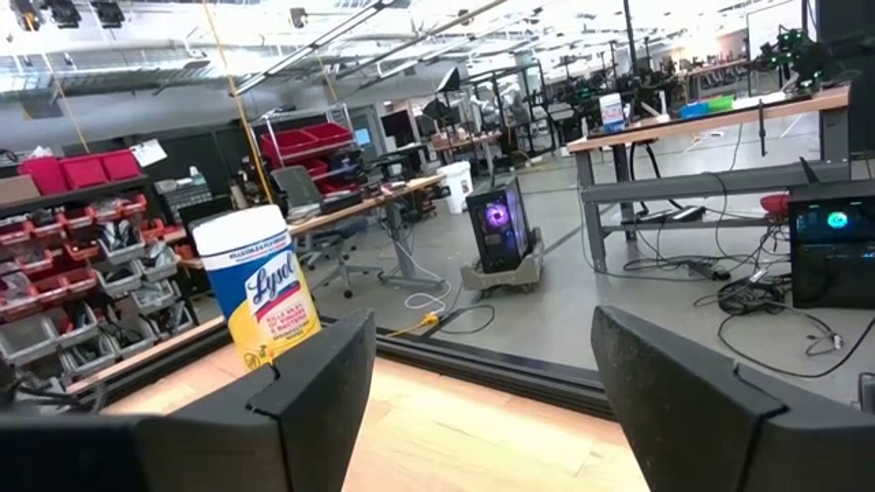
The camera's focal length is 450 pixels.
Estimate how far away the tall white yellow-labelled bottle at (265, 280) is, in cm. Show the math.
True size ≈ 9.8 cm
Edges: (217, 299), (299, 268)
Apparent size = √((299 − 217)² + (299 − 268)²) = 88 px
Depth = focal length × true size / apparent size = 450 × 9.8 / 88 = 50.1 cm
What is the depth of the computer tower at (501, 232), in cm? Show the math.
True size ≈ 47.8 cm
Edges: (492, 190), (510, 270)
Apparent size = √((510 − 492)² + (270 − 190)²) = 82 px
Depth = focal length × true size / apparent size = 450 × 47.8 / 82 = 262.3 cm
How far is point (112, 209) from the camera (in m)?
1.90
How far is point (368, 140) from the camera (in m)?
4.82
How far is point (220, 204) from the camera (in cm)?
220.7
